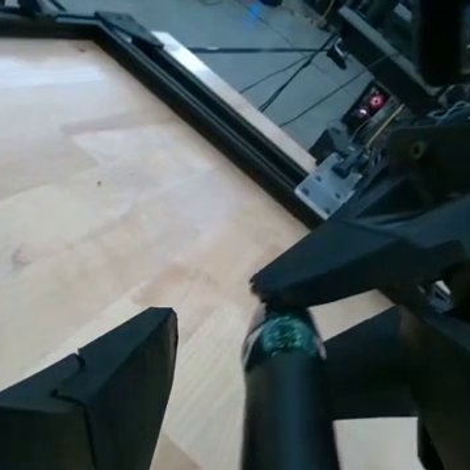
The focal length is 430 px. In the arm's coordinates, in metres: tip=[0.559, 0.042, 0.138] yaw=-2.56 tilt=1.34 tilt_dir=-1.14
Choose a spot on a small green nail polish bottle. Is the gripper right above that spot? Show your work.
Small green nail polish bottle: pixel (282, 340)
Going straight down, the gripper lands at: (285, 314)
Error right in the picture ≈ -0.008 m
Error up in the picture ≈ -0.018 m
Picture right, in the arm's axes = (cos(yaw), sin(yaw)) = (cos(-2.56), sin(-2.56)) = (-0.836, -0.549)
Picture up, in the arm's axes = (-sin(yaw), cos(yaw)) = (0.549, -0.836)
Move = error right · picture right + error up · picture up = -0.008 · (-0.836, -0.549) + (-0.018) · (0.549, -0.836) = (-0.003, 0.019) m
Target = tip + move = (0.559, 0.042) + (-0.003, 0.019) = (0.556, 0.061) m
Length of the move = √((-0.003)² + 0.019²) = 0.019 m
Lined up (within 0.02 m)? 0.019 < 0.02, so yes
